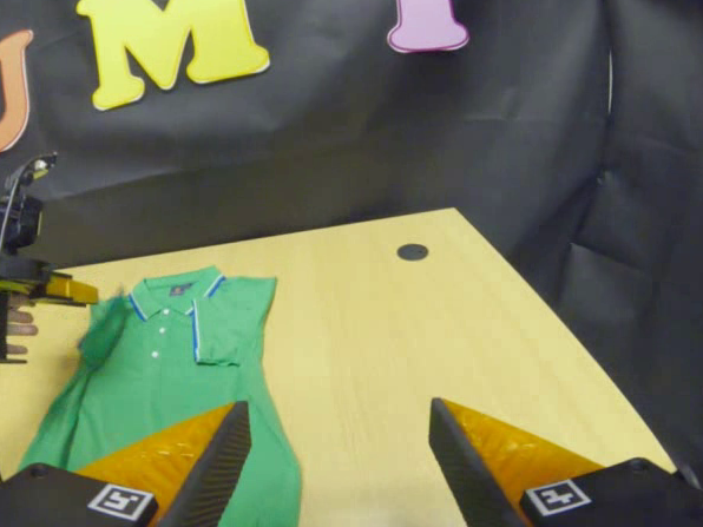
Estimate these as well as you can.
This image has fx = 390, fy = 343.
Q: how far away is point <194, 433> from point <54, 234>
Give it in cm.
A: approx. 83.6 cm
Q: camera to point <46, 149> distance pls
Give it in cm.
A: approx. 55.0 cm
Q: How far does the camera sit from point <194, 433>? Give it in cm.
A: approx. 11.3 cm
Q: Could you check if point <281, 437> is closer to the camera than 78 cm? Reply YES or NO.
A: YES
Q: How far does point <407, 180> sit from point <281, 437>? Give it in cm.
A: approx. 57.1 cm
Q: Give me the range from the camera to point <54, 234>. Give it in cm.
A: approx. 65.9 cm
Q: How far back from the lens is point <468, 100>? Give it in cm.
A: approx. 62.3 cm
